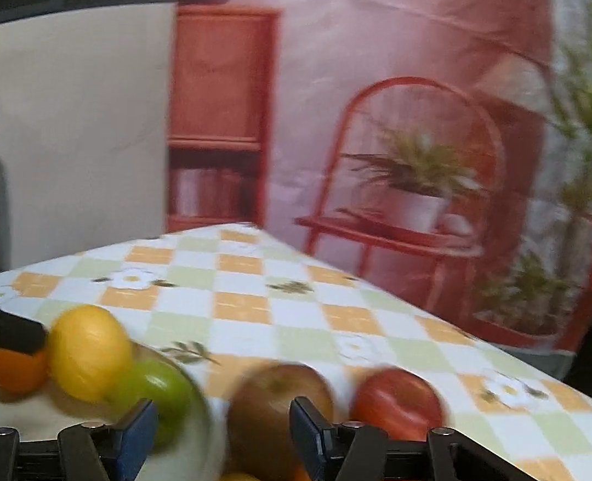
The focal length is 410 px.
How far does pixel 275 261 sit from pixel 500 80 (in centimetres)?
73.4

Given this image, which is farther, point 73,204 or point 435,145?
point 73,204

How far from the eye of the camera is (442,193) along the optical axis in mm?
924

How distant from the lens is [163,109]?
1.10m

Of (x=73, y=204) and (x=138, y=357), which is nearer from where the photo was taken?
(x=138, y=357)

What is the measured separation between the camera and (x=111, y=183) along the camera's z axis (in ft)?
3.80

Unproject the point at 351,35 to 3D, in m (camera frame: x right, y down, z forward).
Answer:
(0.134, -0.441, 0.798)

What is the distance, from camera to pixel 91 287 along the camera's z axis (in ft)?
1.30

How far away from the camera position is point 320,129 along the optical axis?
33.78 inches

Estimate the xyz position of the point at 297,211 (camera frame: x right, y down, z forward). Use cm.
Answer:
(0.4, -6.4, 91.1)

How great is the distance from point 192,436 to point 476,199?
906mm

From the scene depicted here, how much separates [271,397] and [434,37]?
34.58 inches

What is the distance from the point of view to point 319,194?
0.91 meters

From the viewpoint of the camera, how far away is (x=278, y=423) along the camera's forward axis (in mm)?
193

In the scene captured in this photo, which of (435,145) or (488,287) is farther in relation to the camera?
(488,287)

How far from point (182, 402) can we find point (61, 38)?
4.124 ft

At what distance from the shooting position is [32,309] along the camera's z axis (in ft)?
1.10
